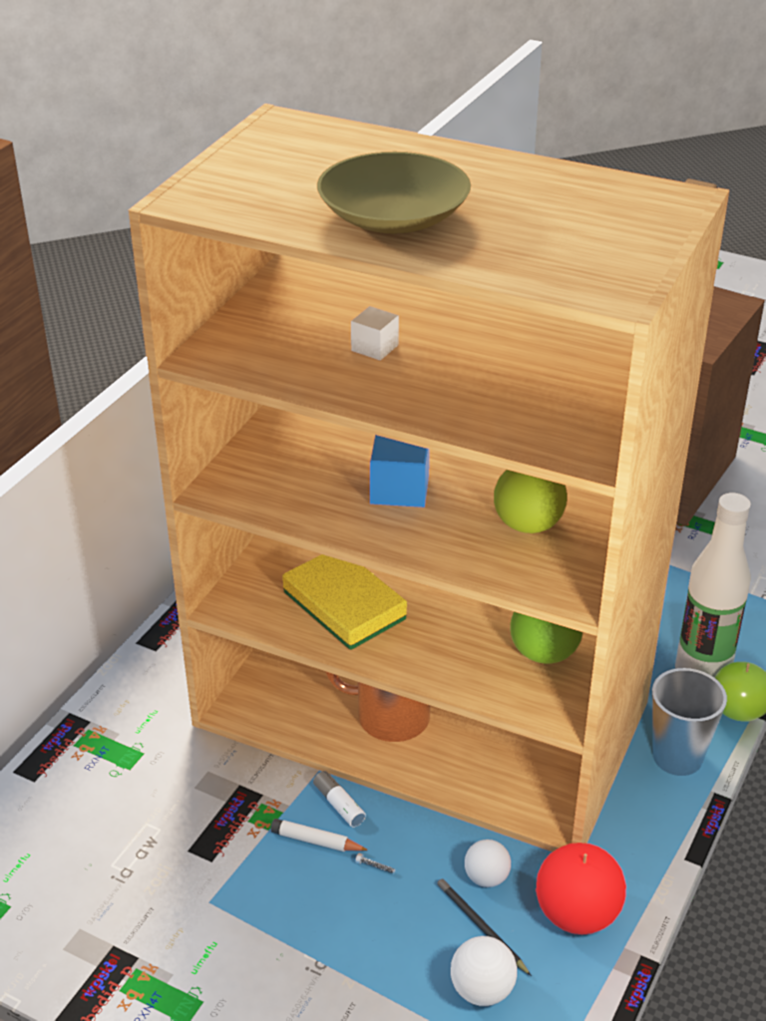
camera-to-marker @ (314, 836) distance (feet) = 4.5
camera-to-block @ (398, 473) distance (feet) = 4.2
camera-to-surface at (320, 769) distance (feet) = 4.8
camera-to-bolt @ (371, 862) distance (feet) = 4.5
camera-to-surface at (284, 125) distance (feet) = 4.2
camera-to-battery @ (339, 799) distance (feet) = 4.6
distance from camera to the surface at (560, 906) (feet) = 4.2
